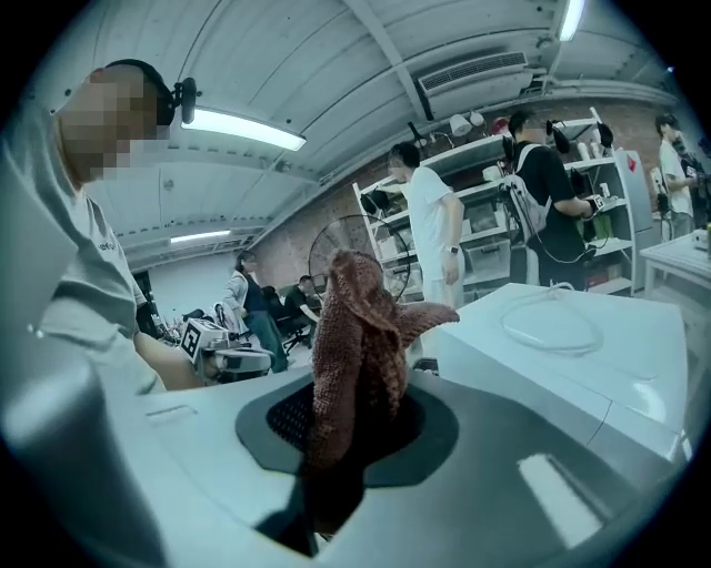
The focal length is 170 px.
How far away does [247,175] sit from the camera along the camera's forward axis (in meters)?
2.004

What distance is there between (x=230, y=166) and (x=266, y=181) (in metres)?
0.873

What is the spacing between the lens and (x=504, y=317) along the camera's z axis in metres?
0.255

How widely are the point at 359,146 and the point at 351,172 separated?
1.446 ft

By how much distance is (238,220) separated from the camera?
3159mm

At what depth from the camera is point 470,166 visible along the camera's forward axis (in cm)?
155.8

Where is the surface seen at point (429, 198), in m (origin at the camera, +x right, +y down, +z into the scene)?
(0.403, -0.442, 0.803)

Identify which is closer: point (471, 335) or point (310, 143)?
point (471, 335)

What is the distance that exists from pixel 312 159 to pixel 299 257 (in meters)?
2.003

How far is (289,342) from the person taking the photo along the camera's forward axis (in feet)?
8.731

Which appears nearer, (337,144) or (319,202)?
(337,144)

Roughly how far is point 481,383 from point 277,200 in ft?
12.700

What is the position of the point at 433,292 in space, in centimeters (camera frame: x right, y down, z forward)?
(46.8, 7.3, 92.8)

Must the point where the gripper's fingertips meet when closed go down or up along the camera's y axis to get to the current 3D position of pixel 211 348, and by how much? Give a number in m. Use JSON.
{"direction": "down", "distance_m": 0.065}

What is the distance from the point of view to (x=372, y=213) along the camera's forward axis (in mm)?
1794

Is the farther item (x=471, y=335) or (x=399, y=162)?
(x=399, y=162)

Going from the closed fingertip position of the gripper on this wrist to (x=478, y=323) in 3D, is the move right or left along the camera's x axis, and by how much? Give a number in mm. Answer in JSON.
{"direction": "right", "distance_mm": 253}

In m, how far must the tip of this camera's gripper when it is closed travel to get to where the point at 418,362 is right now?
0.610

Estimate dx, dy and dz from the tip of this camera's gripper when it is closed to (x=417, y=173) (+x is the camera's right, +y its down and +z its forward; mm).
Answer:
(365, -661, 719)

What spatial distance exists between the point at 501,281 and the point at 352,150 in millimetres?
2728

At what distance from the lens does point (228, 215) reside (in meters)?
2.838

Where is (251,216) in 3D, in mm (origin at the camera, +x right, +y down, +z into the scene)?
(-2357, -1453, 3353)

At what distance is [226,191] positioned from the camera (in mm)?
2103

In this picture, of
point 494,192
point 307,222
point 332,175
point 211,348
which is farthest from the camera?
point 307,222

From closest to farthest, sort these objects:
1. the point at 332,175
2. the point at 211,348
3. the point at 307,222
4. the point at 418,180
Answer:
1. the point at 211,348
2. the point at 418,180
3. the point at 332,175
4. the point at 307,222

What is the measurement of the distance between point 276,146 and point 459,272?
8.227 feet

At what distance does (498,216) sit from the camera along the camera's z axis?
1.185 meters
